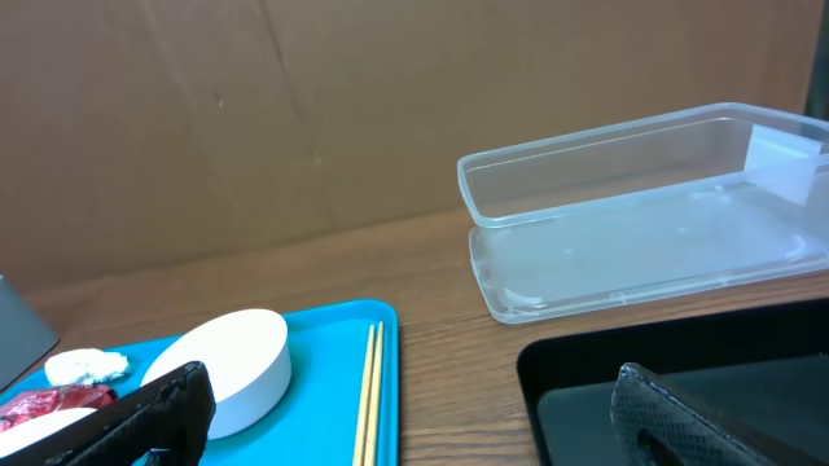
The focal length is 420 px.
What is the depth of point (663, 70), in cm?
55.1
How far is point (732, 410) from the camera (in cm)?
26.1
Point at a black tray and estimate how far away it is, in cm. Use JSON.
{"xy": [738, 338], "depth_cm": 28.3}
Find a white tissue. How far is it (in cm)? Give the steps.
Position in the image: (87, 366)
Endpoints: (44, 368), (127, 364)
Size in pixels = sqrt((127 - 44)^2 + (368 - 364)^2) = 83 px
Actual size: about 8.6 cm
Depth = focal length * actual size / size in pixels = 420 * 8.6 / 83 = 43.5 cm
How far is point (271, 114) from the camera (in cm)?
57.5
